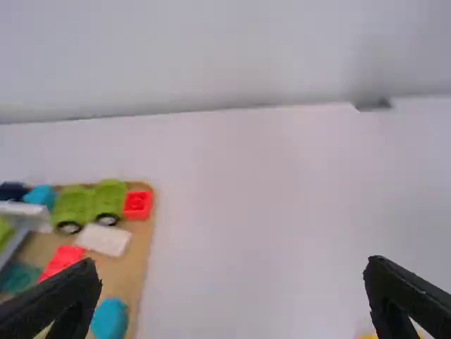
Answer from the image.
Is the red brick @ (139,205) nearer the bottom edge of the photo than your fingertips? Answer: No.
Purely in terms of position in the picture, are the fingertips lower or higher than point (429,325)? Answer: The fingertips are higher in the picture.
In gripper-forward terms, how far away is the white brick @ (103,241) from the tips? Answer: The white brick @ (103,241) is 197 mm ahead.
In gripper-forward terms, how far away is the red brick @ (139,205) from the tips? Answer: The red brick @ (139,205) is 235 mm ahead.
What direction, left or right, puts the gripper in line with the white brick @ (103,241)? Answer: Left, that's it.
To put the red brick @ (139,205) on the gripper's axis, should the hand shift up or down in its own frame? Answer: Shift down.
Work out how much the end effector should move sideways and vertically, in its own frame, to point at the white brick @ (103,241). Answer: Go 160 mm left and 153 mm down.
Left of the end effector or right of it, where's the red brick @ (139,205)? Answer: left
